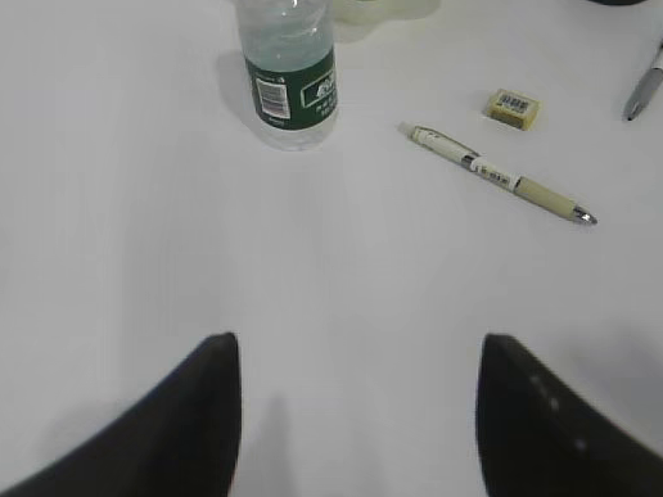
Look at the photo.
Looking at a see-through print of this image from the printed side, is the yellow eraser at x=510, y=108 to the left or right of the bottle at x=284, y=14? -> right
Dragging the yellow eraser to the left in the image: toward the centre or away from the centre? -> toward the centre
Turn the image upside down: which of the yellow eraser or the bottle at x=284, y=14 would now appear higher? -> the yellow eraser
